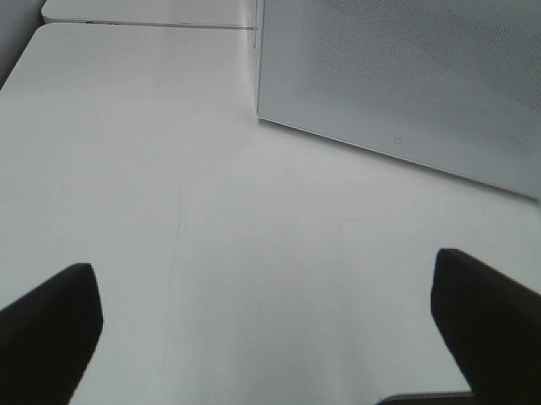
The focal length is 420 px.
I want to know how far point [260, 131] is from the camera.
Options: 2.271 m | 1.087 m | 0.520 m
0.520 m
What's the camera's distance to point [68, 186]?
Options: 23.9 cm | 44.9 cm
44.9 cm
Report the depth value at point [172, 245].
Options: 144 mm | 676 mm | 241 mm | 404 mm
404 mm
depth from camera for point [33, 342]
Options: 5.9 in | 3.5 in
3.5 in
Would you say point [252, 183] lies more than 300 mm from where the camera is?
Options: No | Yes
Yes
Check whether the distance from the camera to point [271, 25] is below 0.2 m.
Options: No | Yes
No
